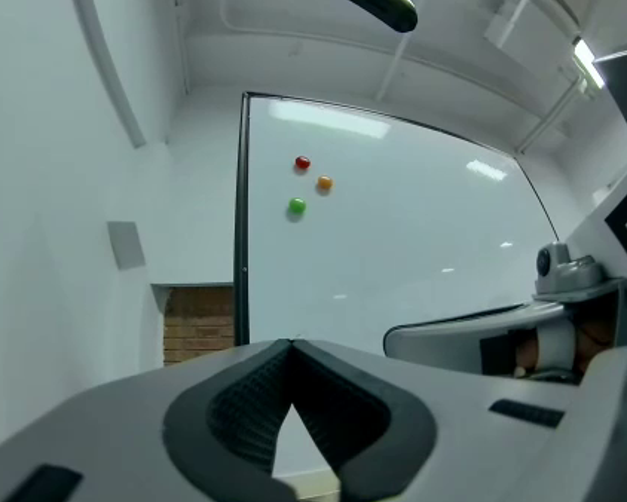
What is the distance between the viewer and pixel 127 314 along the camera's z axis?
74.9 centimetres

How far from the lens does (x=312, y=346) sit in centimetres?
10.2

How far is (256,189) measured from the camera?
1.182ft

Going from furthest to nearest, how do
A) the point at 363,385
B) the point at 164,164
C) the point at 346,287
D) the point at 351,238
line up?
the point at 164,164
the point at 351,238
the point at 346,287
the point at 363,385

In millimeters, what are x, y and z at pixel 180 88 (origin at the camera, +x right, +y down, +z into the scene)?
(-972, -1214, 1248)

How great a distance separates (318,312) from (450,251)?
30.9 centimetres

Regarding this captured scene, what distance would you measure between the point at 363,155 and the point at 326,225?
215 mm

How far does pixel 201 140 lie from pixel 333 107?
1099 millimetres

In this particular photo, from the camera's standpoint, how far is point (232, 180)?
1.172 metres

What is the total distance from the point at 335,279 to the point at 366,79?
2070 millimetres

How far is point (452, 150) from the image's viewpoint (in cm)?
61.0

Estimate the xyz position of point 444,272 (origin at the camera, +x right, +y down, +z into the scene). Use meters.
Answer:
(0.252, 0.043, 0.405)

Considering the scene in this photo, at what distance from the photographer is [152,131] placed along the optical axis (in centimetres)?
95.9

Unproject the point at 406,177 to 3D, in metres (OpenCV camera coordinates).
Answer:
(0.213, -0.164, 0.479)

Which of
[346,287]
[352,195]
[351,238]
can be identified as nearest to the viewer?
[346,287]

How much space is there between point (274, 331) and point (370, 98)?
7.339ft

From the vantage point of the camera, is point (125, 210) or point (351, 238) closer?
point (351, 238)

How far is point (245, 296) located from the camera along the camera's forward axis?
29.2cm

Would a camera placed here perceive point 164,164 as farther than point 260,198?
Yes

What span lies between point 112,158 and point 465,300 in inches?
51.87

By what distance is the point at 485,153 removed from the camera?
69.3cm

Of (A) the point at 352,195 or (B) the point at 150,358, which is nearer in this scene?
(A) the point at 352,195

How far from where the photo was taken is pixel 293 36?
1237mm
